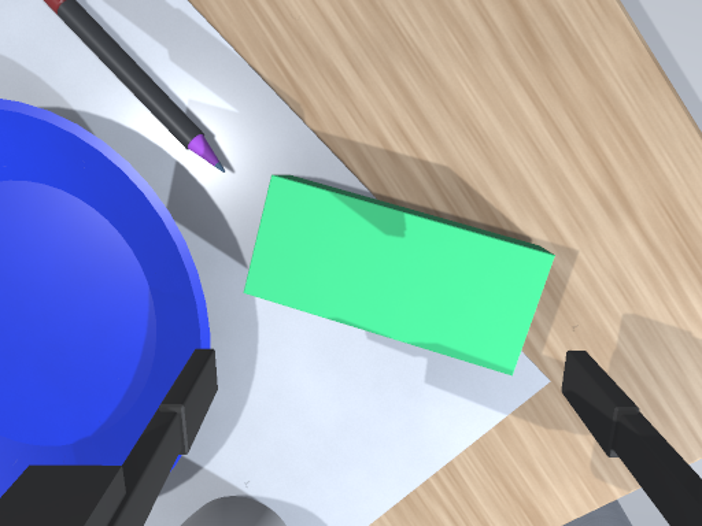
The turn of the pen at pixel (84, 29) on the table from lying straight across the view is 46°.
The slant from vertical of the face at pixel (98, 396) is 90°.
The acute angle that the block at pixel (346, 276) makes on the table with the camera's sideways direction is 15°.
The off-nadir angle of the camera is 12°.
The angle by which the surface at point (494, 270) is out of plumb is 90°.
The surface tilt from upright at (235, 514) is 8°.
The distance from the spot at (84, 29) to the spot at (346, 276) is 0.13 meters.
